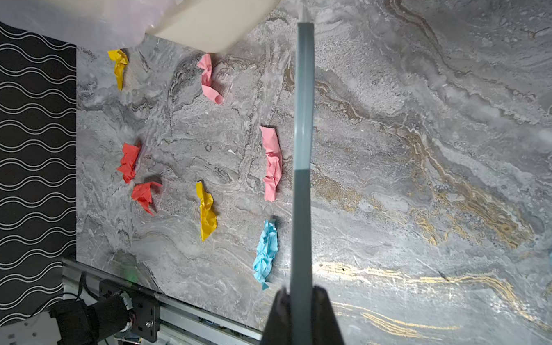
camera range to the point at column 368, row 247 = 318 millimeters
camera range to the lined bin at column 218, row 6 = 315 millimeters
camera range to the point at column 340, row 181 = 333 millimeters
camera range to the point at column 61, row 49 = 754 millimeters
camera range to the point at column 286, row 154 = 377 millimeters
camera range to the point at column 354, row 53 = 313 millimeters
